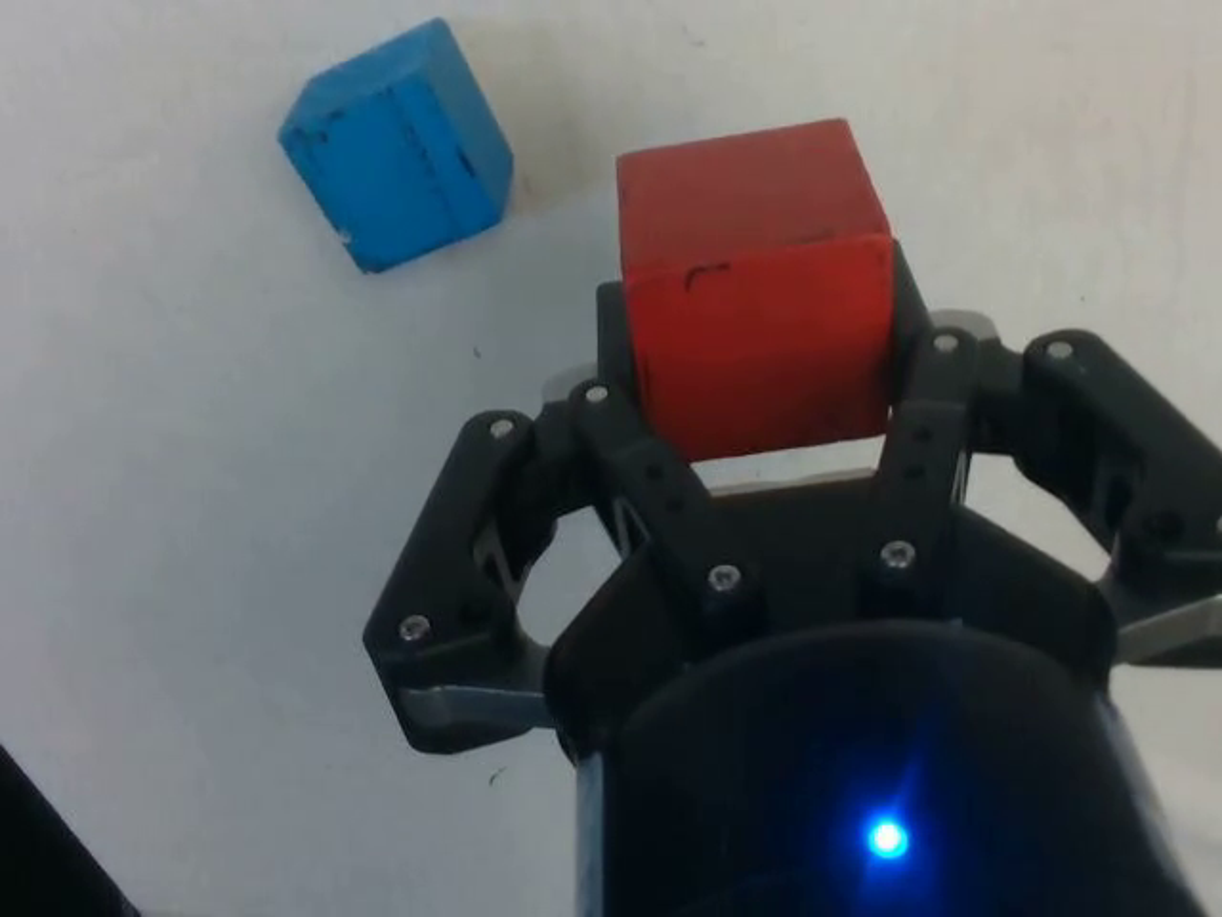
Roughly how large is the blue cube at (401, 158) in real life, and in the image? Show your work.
Actual span ~ 6.5 cm
Edge pixels: (351, 59), (445, 245)
Apparent span = sqrt((445 - 351)**2 + (245 - 59)**2) = 208 px
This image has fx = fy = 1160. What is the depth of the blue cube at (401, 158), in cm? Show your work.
Depth = focal length * actual span / apparent span = 1160 * 6.5 / 208 = 36.2 cm
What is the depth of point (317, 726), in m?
0.567
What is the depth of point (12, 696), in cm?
55.0
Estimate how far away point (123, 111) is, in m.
0.379
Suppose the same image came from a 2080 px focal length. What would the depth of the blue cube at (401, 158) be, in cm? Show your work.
Depth = focal length * actual span / apparent span = 2080 * 6.5 / 208 = 65.0 cm
